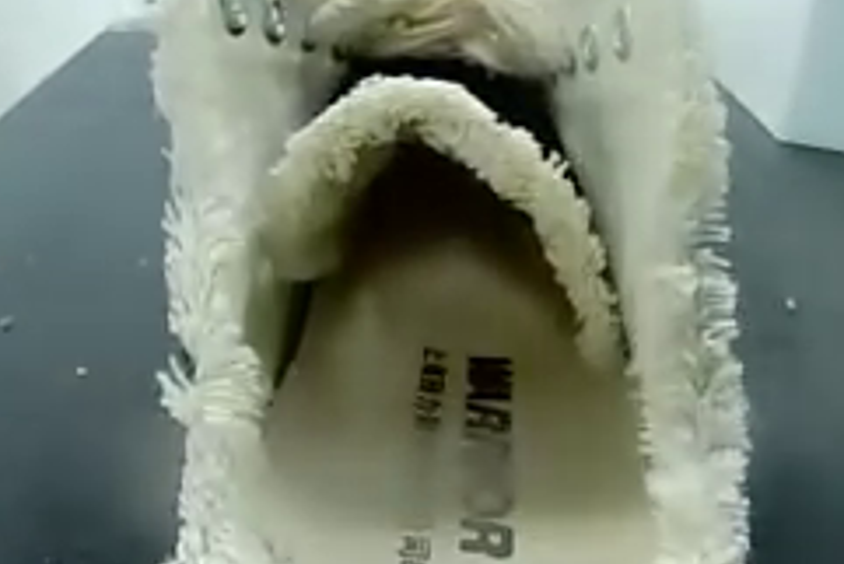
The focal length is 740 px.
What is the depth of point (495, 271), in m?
0.15
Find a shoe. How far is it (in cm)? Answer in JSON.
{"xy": [450, 222], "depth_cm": 15.6}
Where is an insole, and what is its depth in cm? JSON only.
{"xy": [436, 520], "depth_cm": 11.0}
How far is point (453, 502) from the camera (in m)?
0.11
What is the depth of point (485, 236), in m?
0.15
